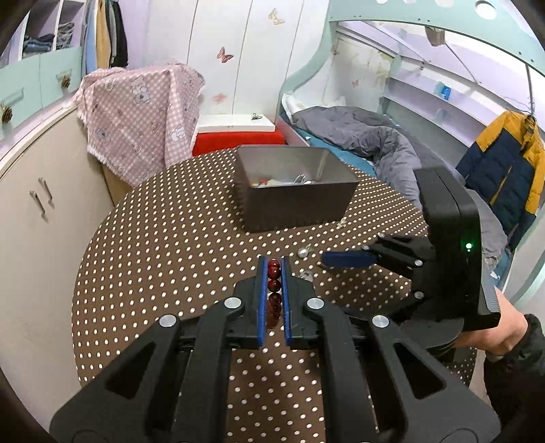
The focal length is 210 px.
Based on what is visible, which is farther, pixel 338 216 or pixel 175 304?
pixel 338 216

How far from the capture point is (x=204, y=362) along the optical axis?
0.162 feet

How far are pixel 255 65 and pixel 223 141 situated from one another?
68.2cm

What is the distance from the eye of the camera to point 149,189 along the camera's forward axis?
272mm

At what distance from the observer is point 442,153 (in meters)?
1.30

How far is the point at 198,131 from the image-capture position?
1.29m

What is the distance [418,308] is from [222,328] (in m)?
0.11

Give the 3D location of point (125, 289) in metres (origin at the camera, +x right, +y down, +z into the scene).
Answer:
(-0.146, 0.077, 0.160)

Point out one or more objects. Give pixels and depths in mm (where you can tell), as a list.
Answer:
- pink checked cloth (136,112): 705 mm
- red bead bracelet (274,272)
- grey duvet (361,136): 1156 mm
- cream cabinet (37,218)
- dotted brown table (170,259): 199 mm

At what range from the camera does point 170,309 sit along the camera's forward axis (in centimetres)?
15.9

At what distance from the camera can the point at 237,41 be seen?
116.0 centimetres

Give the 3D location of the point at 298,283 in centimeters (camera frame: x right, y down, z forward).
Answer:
(1.2, 3.5, 9.6)

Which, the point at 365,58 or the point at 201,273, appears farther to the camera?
the point at 365,58

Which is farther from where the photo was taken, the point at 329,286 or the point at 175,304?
the point at 329,286

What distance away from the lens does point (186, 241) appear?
22.3cm

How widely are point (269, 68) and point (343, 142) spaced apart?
2.810ft

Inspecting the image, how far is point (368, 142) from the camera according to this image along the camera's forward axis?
1.13m

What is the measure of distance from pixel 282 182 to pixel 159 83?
778 mm
